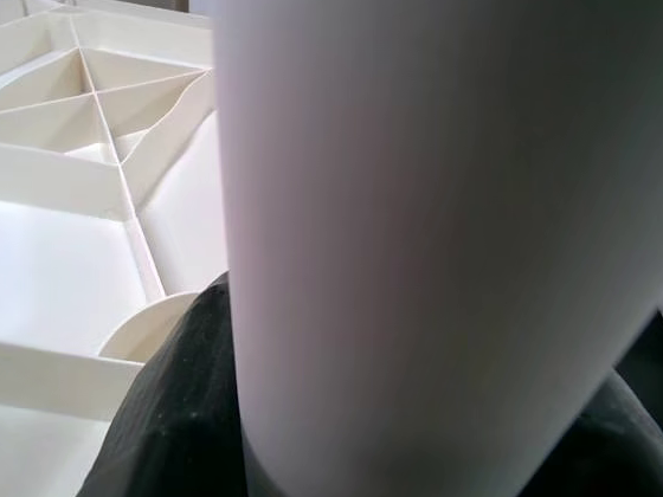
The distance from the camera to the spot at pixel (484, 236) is 0.04 m.
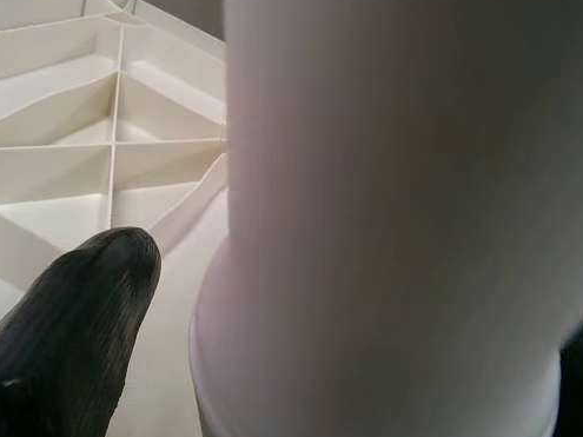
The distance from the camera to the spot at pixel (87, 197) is 0.23 m.
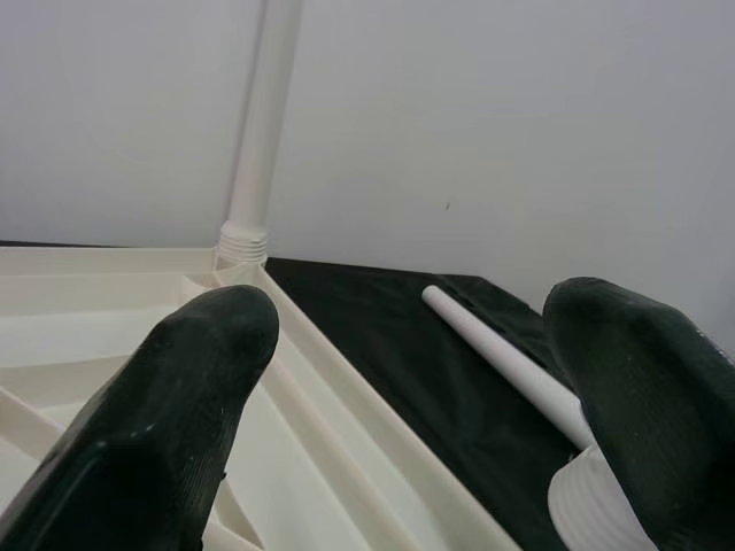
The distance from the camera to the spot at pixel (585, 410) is 0.09 m.
